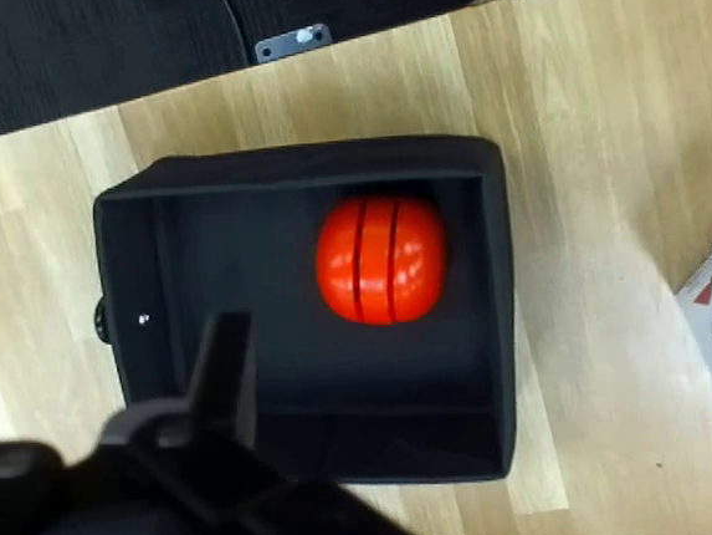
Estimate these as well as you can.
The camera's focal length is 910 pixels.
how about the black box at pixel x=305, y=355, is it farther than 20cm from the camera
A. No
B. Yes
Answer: B
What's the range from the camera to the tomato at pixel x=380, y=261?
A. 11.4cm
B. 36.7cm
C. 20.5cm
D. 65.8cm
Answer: B
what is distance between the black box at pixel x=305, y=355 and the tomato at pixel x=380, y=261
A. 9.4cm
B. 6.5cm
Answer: A
